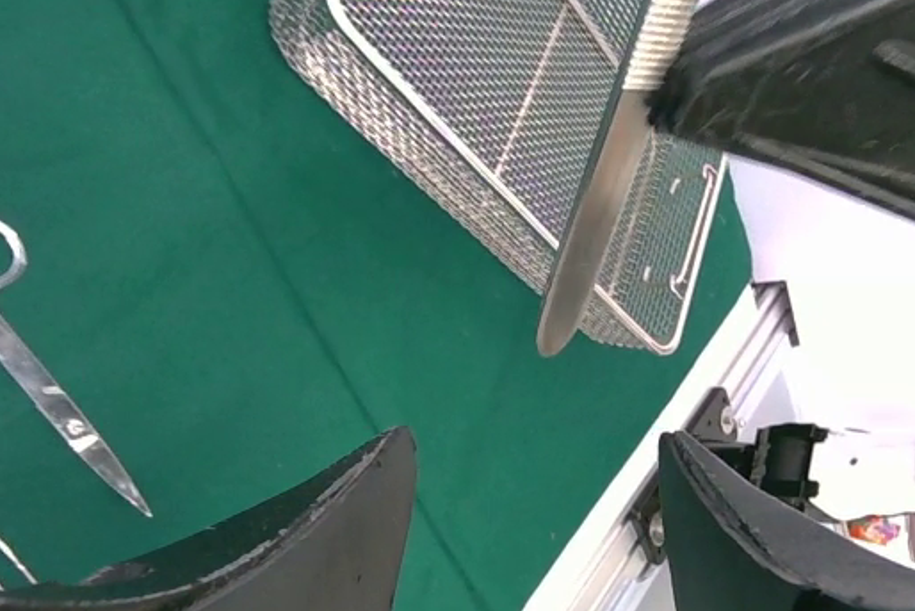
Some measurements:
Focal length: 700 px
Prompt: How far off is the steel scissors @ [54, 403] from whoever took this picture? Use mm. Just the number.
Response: 279

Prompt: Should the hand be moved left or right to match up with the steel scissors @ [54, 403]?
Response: left

